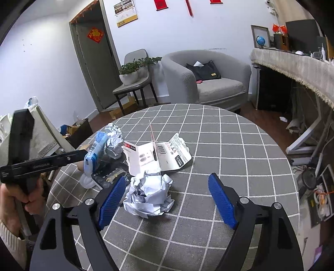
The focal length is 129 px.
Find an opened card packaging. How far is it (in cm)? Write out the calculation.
Location: (159, 154)
Opposite edges: (126, 156), (184, 141)
Span in the image = √((184 − 126)² + (156 − 141)²) = 60 px
Actual span ≈ 9.5 cm
Distance = focal length × actual span / span in the image = 129 × 9.5 / 60 = 20.4 cm
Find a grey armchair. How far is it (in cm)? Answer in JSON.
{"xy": [219, 88], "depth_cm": 86.8}
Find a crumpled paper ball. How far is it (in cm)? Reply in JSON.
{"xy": [149, 196], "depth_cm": 12.0}
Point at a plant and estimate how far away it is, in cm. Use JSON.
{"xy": [129, 77], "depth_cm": 127.8}
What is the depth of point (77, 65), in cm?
157.8
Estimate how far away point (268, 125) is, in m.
0.948
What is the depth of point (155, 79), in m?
1.586
